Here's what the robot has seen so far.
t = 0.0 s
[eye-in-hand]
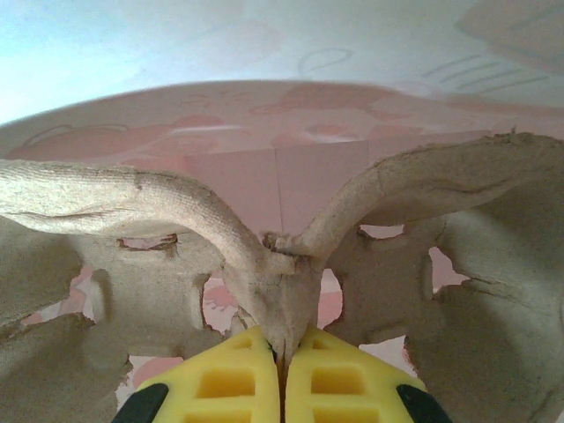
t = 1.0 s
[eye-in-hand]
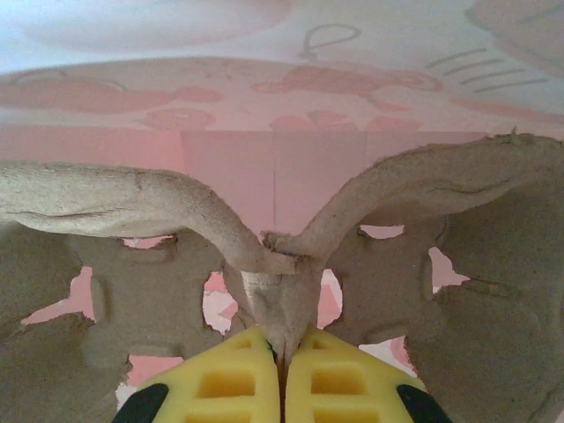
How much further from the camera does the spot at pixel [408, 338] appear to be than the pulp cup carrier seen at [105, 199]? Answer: Something like 5.4 centimetres.
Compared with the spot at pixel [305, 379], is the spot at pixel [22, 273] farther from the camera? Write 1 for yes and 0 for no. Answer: 1
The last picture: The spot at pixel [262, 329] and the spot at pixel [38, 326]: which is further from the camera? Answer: The spot at pixel [38, 326] is farther.
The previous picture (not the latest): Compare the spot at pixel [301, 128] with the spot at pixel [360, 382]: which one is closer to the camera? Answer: I'd say the spot at pixel [360, 382].
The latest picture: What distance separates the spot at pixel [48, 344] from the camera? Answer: The camera is 11.6 centimetres from the spot at pixel [48, 344].
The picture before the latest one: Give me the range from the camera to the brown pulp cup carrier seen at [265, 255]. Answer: Close to 7.6 centimetres.
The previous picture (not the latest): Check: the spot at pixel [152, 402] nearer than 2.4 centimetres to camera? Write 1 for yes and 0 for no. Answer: 0
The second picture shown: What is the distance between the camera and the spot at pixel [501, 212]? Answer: Depth: 10.8 centimetres.
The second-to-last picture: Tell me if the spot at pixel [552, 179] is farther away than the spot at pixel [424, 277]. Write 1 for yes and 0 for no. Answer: 0
